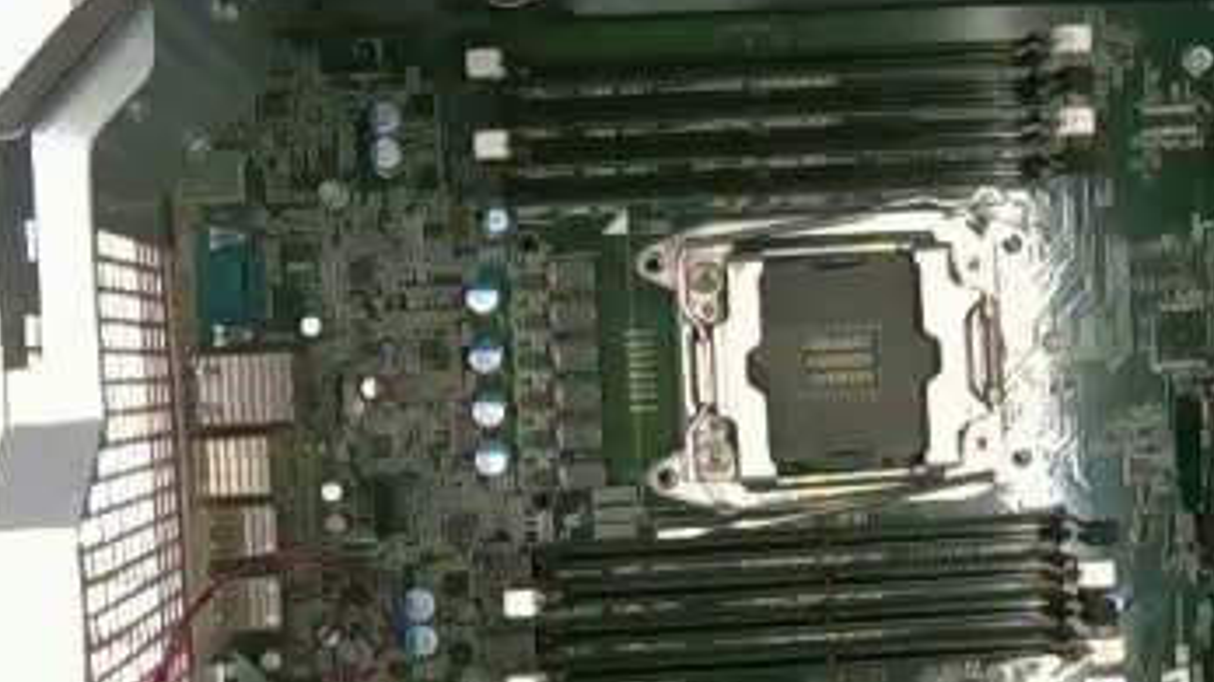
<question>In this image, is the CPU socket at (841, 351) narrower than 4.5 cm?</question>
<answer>No.</answer>
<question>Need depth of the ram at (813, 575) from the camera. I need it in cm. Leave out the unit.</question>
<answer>36.5</answer>
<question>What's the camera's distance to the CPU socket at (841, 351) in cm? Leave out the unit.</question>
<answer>36.2</answer>
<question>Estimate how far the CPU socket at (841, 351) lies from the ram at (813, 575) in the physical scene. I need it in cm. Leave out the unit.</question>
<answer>6.0</answer>
